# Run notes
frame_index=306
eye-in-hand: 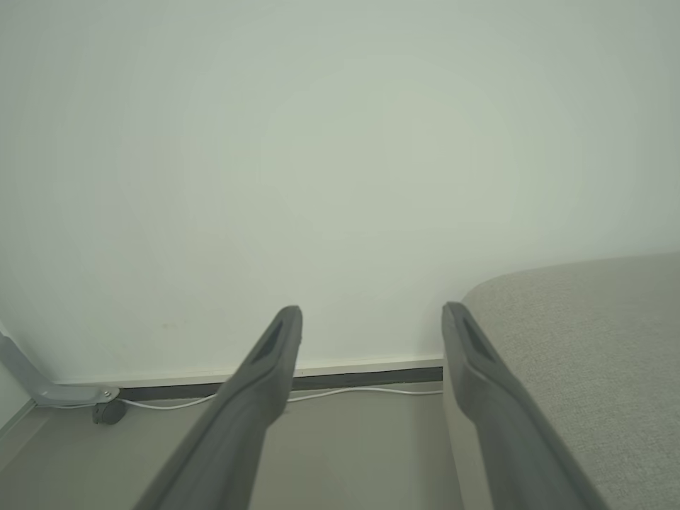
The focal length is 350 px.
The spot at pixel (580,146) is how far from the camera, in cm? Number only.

52.4

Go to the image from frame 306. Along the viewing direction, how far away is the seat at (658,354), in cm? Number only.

27.1

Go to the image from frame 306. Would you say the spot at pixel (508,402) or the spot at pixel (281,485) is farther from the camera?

spot at pixel (281,485)

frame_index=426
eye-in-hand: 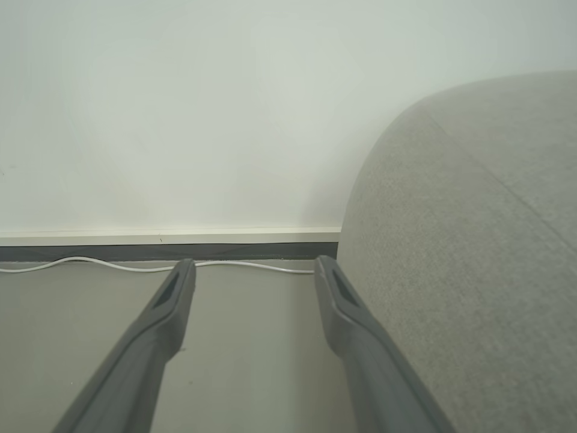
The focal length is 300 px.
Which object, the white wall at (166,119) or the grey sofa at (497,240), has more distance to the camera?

white wall

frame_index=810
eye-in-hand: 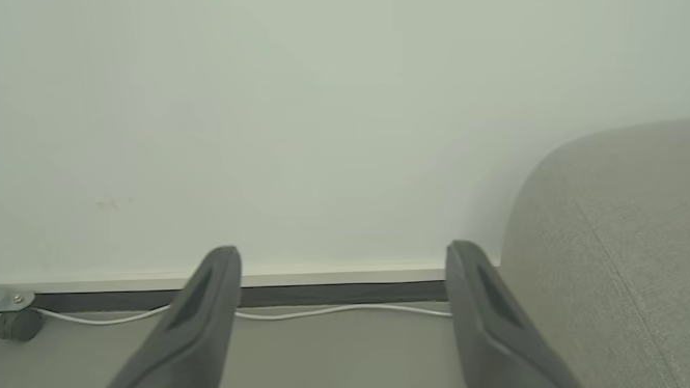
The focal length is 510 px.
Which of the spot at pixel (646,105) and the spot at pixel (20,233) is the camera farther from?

spot at pixel (20,233)

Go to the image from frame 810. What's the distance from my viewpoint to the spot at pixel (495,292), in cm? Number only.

9.3

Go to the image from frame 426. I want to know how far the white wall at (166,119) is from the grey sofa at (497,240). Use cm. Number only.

41.4

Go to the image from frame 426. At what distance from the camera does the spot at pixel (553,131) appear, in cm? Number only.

16.9

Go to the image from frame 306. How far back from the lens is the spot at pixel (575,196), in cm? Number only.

55.9

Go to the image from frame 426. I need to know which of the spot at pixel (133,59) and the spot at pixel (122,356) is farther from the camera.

spot at pixel (133,59)

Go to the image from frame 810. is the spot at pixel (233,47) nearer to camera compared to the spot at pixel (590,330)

No.

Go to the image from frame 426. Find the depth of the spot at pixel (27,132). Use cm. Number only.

41.0

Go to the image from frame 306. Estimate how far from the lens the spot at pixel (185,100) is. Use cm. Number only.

56.1

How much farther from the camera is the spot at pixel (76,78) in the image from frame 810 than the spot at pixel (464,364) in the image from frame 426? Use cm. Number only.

53.4

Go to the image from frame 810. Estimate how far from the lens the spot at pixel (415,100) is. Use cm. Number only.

65.2

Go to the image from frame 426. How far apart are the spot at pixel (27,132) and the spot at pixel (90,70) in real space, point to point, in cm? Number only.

16.0

